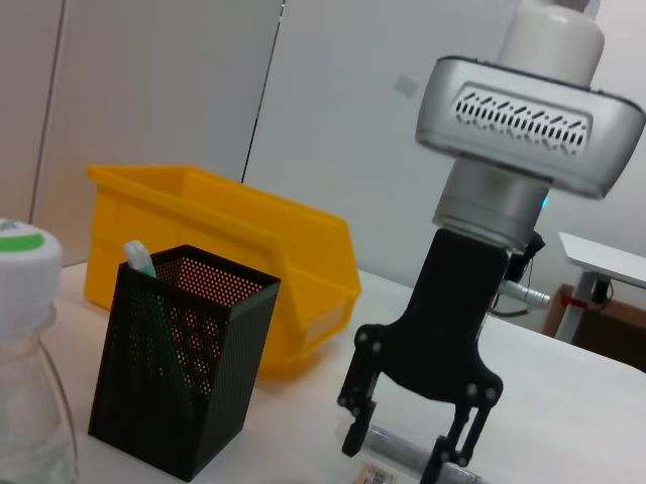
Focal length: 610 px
Which one is closer to the lens, the bottle @ x=36, y=436 or the pen holder, in this image? Return JSON.
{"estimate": "bottle"}
I need the width of the pen holder. [mm] Return JSON.
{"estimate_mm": 96}
